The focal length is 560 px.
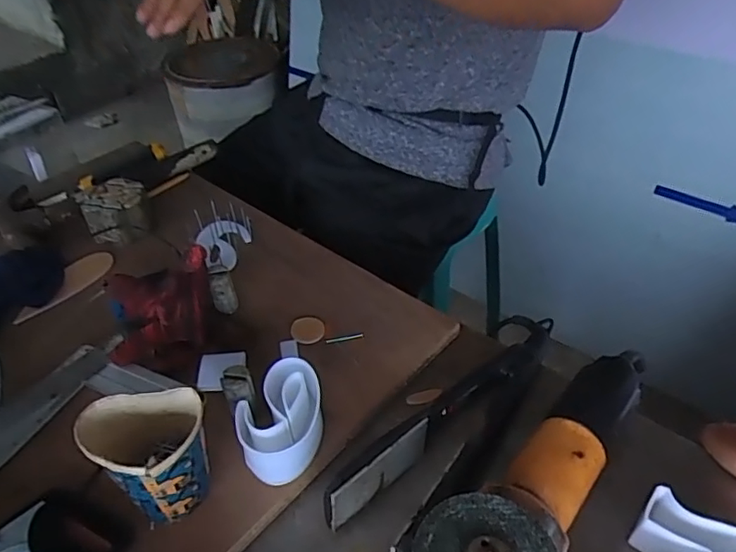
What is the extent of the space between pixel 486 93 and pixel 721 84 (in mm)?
681

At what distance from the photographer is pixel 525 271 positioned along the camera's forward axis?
1.315 m

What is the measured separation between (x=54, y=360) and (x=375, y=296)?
0.326 m

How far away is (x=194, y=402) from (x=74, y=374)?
0.179 meters

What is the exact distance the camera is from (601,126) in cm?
112.4

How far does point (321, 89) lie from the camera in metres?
0.763

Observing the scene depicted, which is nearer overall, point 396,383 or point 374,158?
point 396,383

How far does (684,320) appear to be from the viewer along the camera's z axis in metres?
1.369

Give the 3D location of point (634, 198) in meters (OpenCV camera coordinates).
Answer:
(0.590, -0.171, 1.245)

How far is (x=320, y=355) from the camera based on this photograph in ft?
1.789

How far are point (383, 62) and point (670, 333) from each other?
1.092 m

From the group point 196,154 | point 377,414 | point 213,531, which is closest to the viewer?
point 213,531

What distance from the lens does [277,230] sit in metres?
0.695

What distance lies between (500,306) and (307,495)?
0.974m

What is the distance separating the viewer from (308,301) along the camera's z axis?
594 millimetres

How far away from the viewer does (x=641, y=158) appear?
119.0 cm

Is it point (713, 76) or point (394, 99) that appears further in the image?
point (713, 76)

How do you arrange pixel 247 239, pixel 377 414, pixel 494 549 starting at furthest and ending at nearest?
pixel 247 239 → pixel 377 414 → pixel 494 549

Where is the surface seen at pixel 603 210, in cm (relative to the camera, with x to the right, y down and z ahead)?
(52.8, -14.7, 125.5)

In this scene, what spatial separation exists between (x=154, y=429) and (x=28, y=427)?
0.442 ft

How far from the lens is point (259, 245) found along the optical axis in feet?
2.207

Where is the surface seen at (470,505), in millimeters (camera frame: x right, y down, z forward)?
(65, 146, 357)

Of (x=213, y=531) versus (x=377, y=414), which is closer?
(x=213, y=531)
